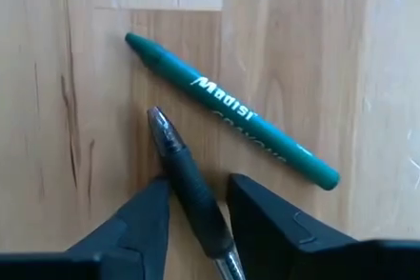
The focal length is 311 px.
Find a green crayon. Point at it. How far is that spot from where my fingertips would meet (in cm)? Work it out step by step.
Where the fingertips would meet: at (196, 187), depth ≈ 10.9 cm
Green crayon: at (229, 110), depth ≈ 9.1 cm
Forward = object depth − fingertip depth = 9.1 − 10.9 = -1.8 cm
Right of the fingertips ≈ 0.8 cm
Down from the fingertips ≈ -2.5 cm
Straight-line distance = √(forward² + right² + down²) = √((-1.8)² + 0.8² + (-2.5)²) = 3.2 cm
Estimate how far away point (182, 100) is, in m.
0.092
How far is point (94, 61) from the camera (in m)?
0.087
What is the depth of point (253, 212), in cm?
7.8
